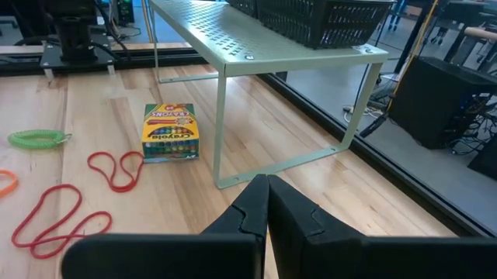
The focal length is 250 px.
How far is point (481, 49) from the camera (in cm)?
221.3
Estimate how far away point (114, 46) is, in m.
0.600
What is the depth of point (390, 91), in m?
2.700
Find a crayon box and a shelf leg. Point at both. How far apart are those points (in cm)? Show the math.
Crayon box: pixel (170, 132), depth ≈ 33.9 cm
Shelf leg: pixel (220, 124), depth ≈ 25.5 cm
Difference in the image plane ≈ 7.7 cm
Depth difference = 33.9 - 25.5 = 8.4 cm
Straight-line distance = √(difference in the image plane² + depth difference²) = √(7.7² + 8.4²) = 11.4 cm
